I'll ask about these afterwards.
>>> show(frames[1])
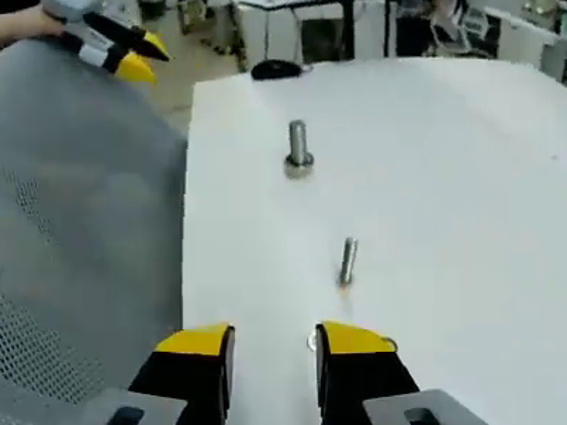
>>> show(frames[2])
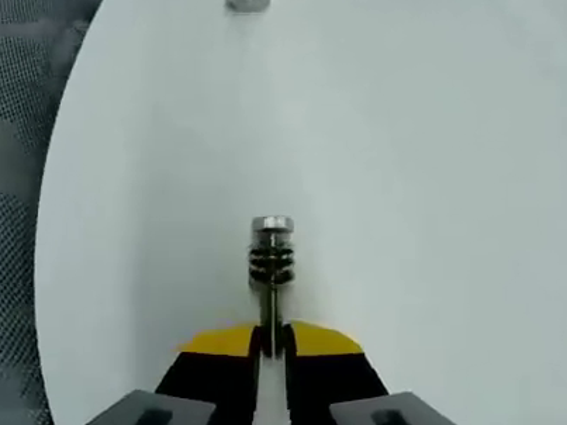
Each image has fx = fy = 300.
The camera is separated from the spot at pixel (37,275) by 12.5 cm.
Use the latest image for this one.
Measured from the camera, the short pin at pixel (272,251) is 13.4 cm away.
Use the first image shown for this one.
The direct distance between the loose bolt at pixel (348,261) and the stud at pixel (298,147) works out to 15.8 cm.
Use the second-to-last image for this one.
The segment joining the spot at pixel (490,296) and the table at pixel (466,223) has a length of 9.2 cm.
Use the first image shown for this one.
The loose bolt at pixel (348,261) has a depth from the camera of 22.9 cm.
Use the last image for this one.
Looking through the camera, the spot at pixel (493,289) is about 13.9 cm away.
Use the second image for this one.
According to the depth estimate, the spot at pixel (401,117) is 16.7 cm from the camera.
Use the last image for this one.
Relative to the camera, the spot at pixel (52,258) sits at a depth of 12.9 cm.
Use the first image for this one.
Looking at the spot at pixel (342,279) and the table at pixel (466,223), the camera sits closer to the spot at pixel (342,279).
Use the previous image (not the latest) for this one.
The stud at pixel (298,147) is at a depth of 33.4 cm.
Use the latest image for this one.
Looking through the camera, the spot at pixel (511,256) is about 14.5 cm away.
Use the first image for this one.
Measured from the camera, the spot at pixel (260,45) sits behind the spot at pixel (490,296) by 186.2 cm.
